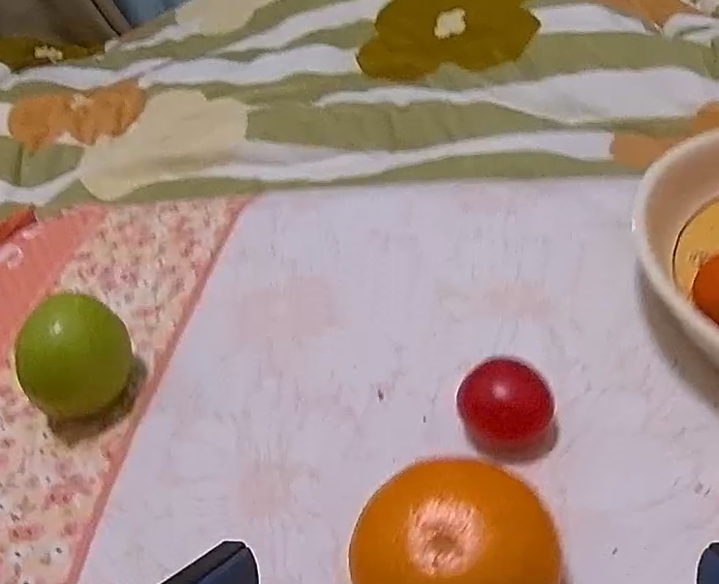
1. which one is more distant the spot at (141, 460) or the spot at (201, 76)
My answer is the spot at (201, 76).
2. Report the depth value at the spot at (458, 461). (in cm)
Close to 19.7 centimeters.
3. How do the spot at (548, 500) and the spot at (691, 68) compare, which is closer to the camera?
The spot at (548, 500) is the nearer one.
